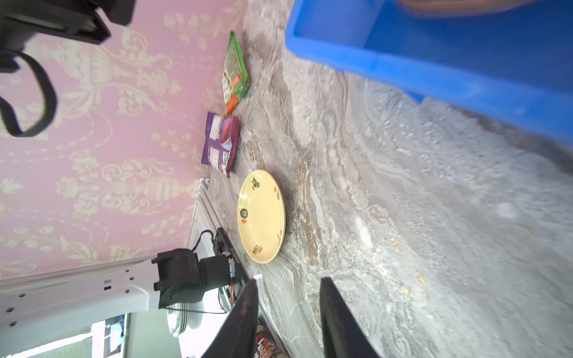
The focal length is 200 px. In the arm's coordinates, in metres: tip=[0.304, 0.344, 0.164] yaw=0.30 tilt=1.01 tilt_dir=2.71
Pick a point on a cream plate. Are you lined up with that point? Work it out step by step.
Cream plate: pixel (261, 219)
Spot straight below the gripper: (406, 246)
Error right in the picture ≈ -0.243 m
Error up in the picture ≈ 0.010 m
Picture right, in the arm's axes = (cos(yaw), sin(yaw)) = (cos(0.30), sin(0.30)) = (0.955, 0.296)
Picture up, in the arm's axes = (-sin(yaw), cos(yaw)) = (-0.296, 0.955)
Move = error right · picture right + error up · picture up = -0.243 · (0.955, 0.296) + 0.010 · (-0.296, 0.955) = (-0.235, -0.062) m
New position = tip + move = (0.304, 0.344) + (-0.235, -0.062) = (0.069, 0.282) m
Length of the move = √((-0.235)² + (-0.062)²) = 0.243 m
Lined up (within 0.02 m)? 0.243 ≥ 0.02, so no
